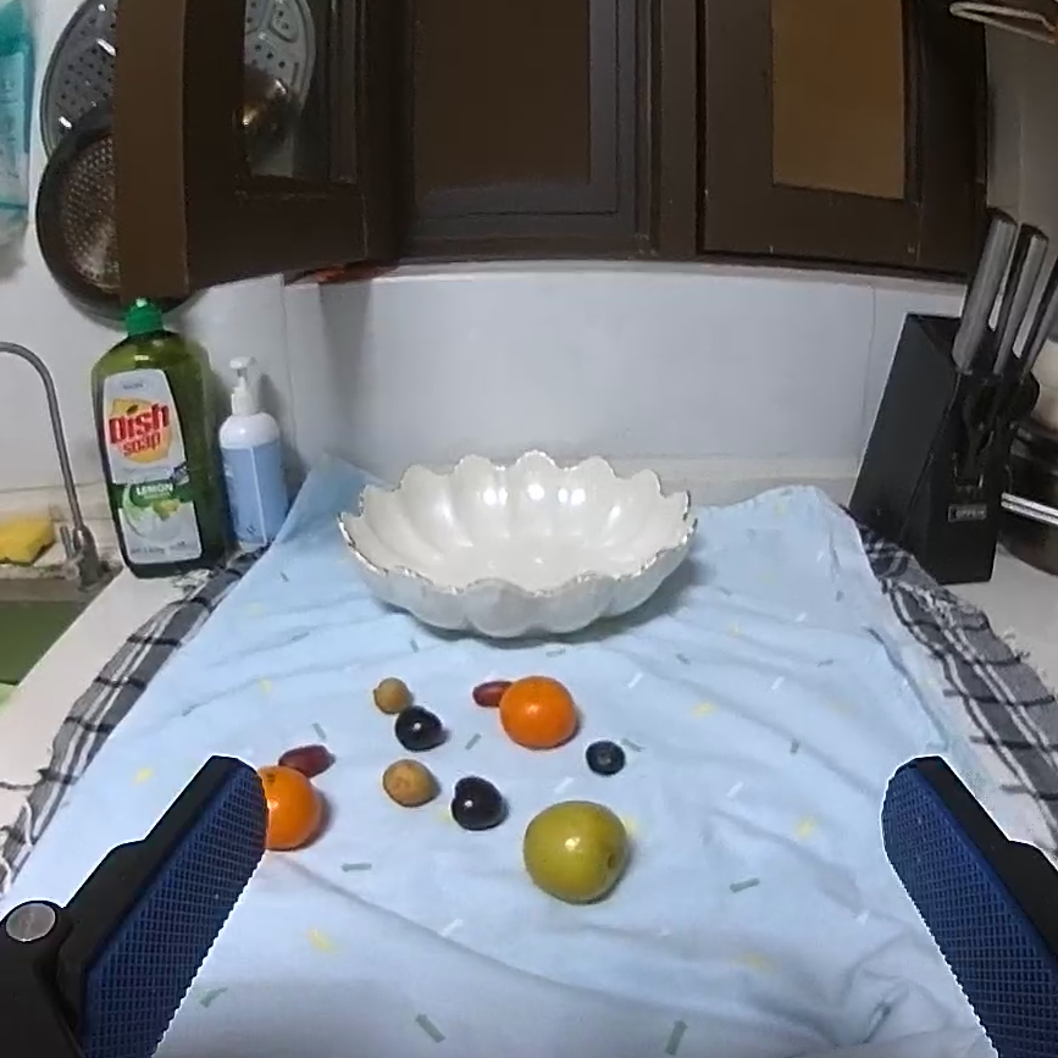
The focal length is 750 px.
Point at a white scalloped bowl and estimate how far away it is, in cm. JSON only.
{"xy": [527, 547], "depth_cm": 67.8}
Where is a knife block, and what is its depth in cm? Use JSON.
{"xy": [920, 492], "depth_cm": 61.2}
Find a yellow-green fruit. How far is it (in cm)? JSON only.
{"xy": [575, 845], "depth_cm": 31.3}
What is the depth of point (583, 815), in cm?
32.4
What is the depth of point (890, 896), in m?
0.31
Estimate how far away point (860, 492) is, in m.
0.74
